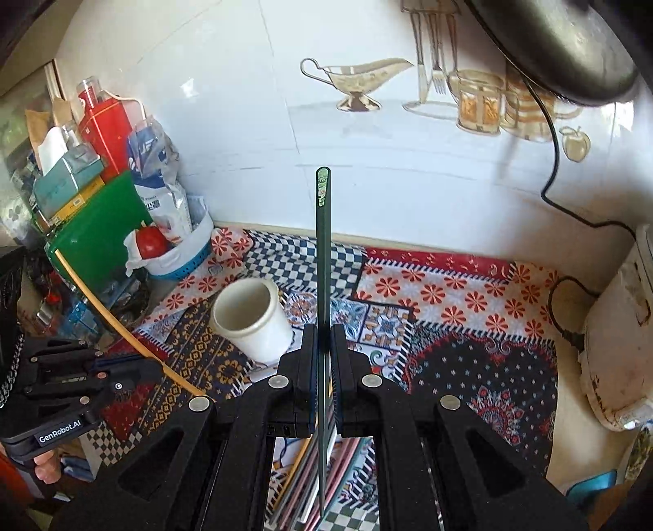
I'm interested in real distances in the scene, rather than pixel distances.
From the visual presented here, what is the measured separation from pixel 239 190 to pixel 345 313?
0.295 meters

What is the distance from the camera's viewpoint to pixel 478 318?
1.033 ft

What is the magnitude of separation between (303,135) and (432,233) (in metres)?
0.236

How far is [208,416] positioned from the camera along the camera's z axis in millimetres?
59

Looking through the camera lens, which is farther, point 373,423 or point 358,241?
point 358,241

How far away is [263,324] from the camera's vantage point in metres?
0.278

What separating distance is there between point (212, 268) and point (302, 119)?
34.2 cm

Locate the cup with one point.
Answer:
(248, 318)

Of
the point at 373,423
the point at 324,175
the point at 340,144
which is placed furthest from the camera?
the point at 340,144

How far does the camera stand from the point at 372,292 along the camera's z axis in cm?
38.8

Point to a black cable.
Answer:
[556, 152]

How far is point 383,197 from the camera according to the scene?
1.123 ft

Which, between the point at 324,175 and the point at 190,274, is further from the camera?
the point at 190,274

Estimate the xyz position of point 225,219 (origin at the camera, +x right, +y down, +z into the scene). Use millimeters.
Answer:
(-208, -111, 530)

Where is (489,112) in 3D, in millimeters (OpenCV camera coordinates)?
(188, -174, 190)

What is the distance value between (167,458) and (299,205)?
40.8 cm

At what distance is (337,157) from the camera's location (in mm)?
323

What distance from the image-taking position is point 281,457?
24.4cm

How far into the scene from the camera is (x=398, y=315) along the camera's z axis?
0.351 meters

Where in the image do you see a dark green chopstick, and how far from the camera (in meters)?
(323, 244), 0.119 meters
